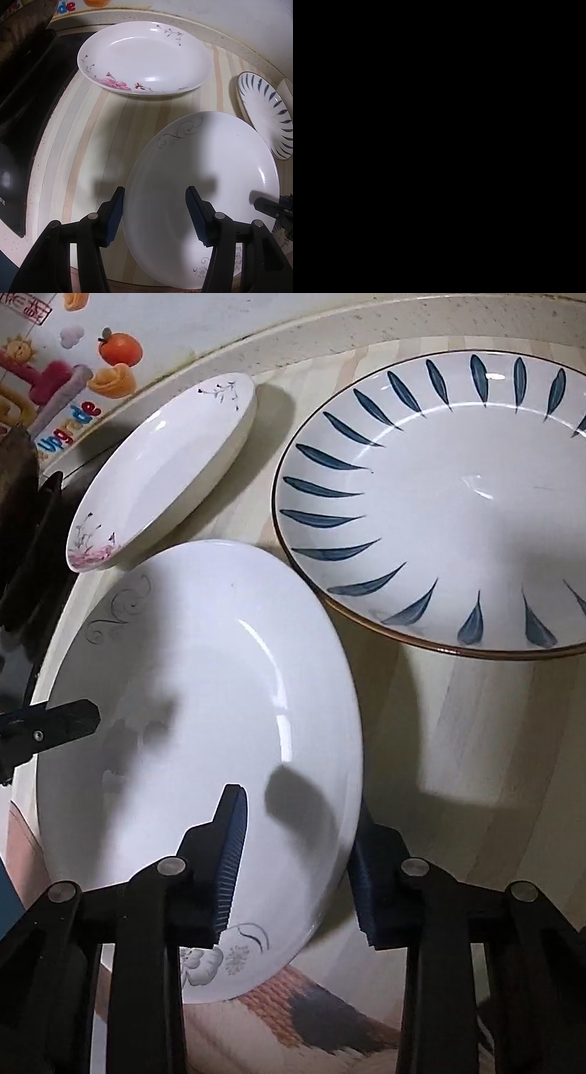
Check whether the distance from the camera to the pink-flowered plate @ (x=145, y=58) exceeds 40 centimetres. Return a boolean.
False
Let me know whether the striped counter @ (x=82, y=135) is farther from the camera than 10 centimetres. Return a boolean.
True
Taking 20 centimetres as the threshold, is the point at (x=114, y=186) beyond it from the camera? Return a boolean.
False
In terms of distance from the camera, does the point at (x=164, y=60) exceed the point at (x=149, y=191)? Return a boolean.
True
